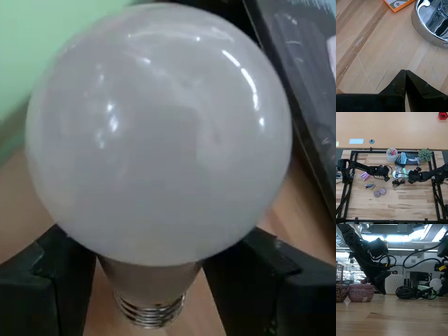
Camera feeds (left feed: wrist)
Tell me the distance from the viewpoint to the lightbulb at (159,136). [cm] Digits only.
5.7
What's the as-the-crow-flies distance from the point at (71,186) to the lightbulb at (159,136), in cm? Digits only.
2.0
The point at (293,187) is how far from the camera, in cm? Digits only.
18.2
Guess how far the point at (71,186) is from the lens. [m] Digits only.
0.059
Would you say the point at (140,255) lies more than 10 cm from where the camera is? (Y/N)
N.
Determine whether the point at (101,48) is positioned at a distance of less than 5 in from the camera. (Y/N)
Y.
